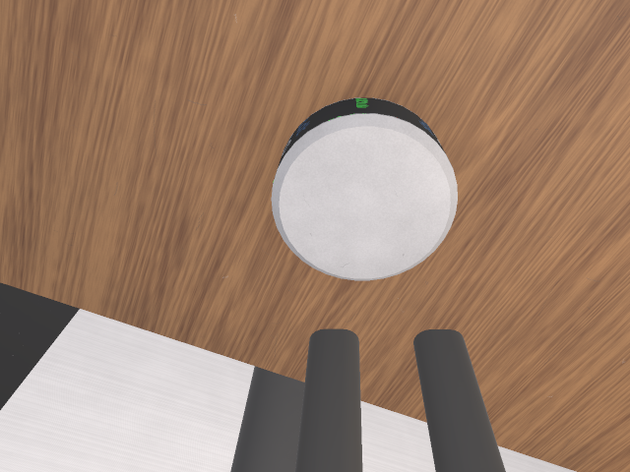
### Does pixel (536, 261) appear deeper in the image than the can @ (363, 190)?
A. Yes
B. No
A

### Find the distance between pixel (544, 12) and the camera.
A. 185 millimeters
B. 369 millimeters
A

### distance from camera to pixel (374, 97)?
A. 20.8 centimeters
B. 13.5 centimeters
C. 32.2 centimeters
A

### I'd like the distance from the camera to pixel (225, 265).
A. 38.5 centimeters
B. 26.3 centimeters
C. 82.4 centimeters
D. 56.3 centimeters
B

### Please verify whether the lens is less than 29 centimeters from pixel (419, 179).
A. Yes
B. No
A

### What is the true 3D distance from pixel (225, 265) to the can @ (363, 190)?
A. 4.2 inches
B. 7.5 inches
A

